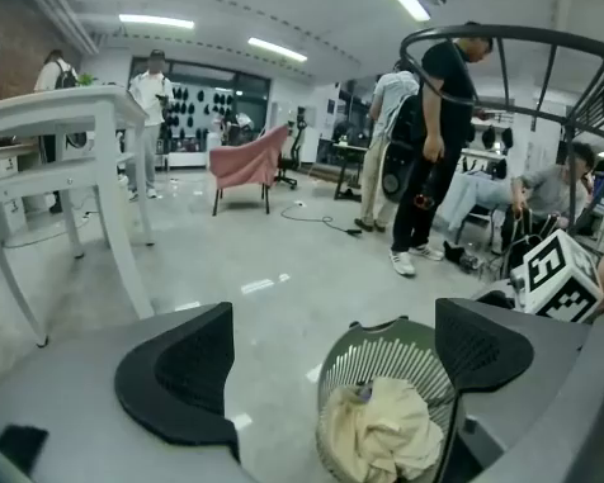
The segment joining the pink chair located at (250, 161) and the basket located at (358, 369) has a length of 1666 mm.
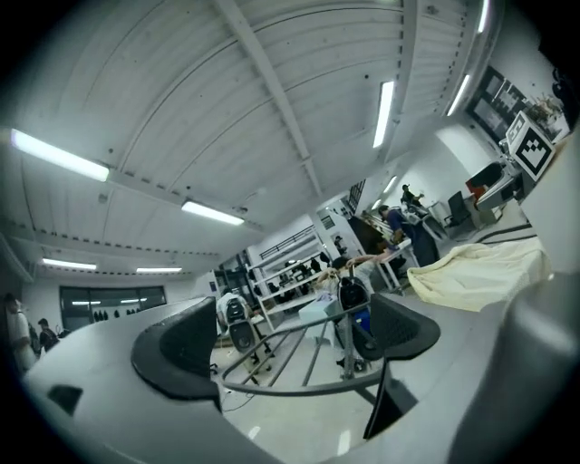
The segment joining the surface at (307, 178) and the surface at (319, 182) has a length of 446 mm.
